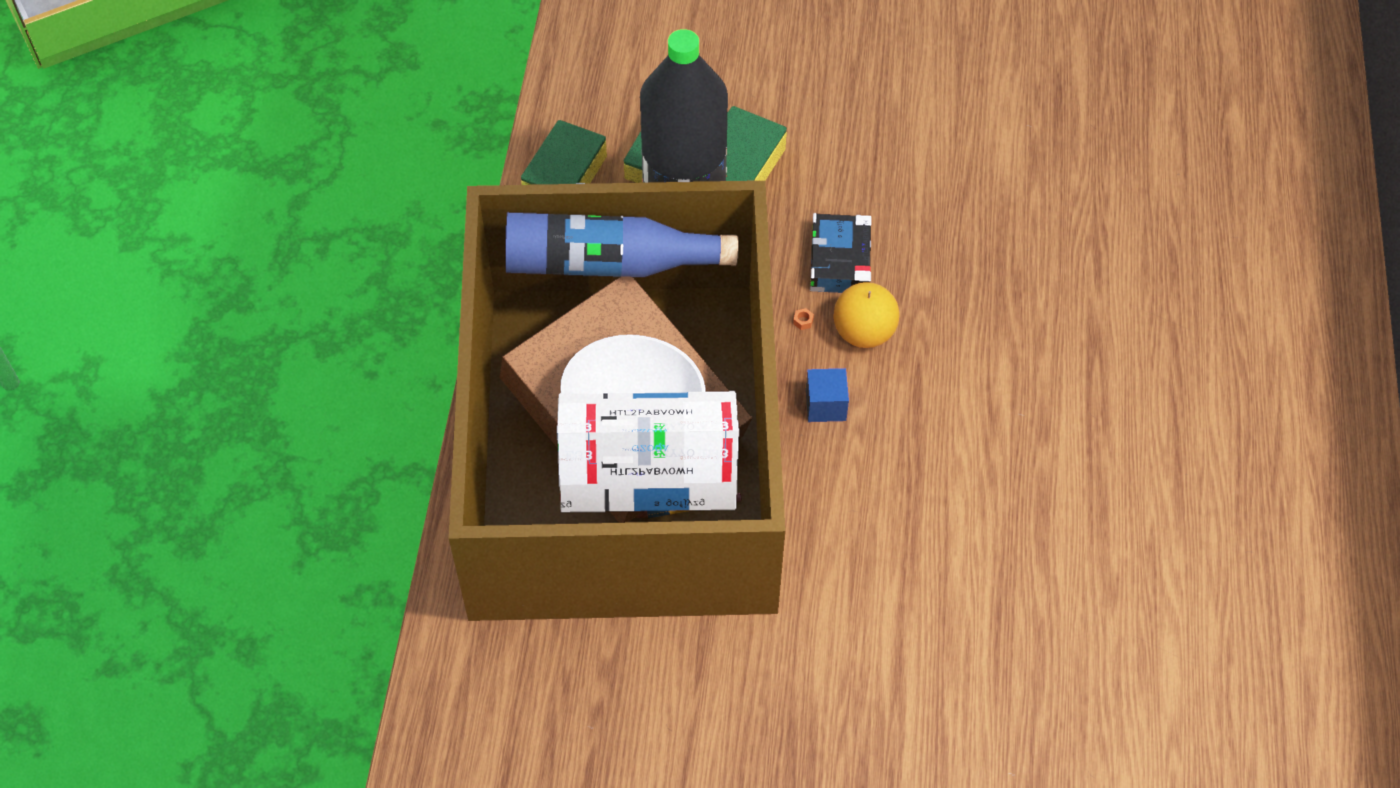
The camera sees the box located at (840, 252) at a depth of 6.5 ft.
Along the camera's viewing axis, the point at (587, 137) is 6.8 ft out.
The depth of the sponge located at (566, 156) is 6.7 ft.
In this photo, of the point at (427, 484) and the bottle located at (607, 246), the more distant one is the point at (427, 484).
Of the point at (945, 14) and the point at (557, 609), the more distant from the viewpoint is the point at (945, 14).
As far as I can tell, the nut located at (803, 314) is 6.5 ft from the camera.
The point at (32, 463) appears at a camera distance of 9.5 ft.
The point at (699, 332) is more remote from the camera than the point at (691, 569) by 0.8 ft.
